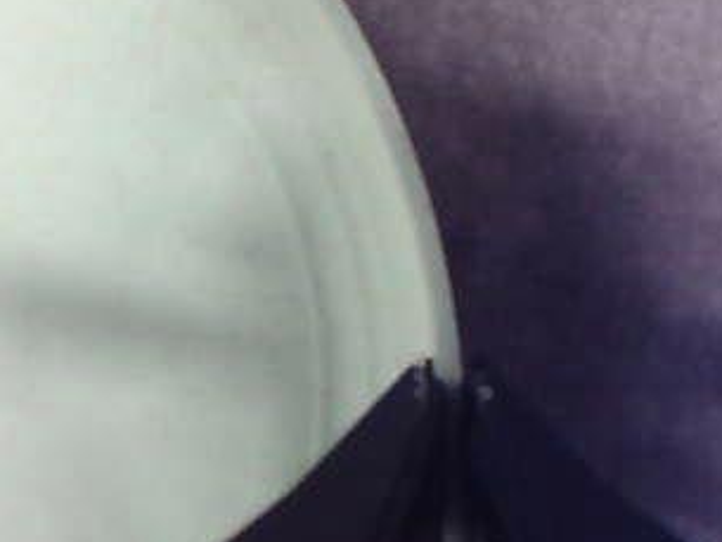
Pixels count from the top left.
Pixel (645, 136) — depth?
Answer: ~13.8 centimetres
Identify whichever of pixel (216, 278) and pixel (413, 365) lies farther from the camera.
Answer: pixel (216, 278)
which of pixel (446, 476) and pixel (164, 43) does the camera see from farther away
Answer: pixel (164, 43)
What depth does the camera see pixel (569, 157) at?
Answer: ~14.3 centimetres
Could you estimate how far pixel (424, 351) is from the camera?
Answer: ~13.2 centimetres
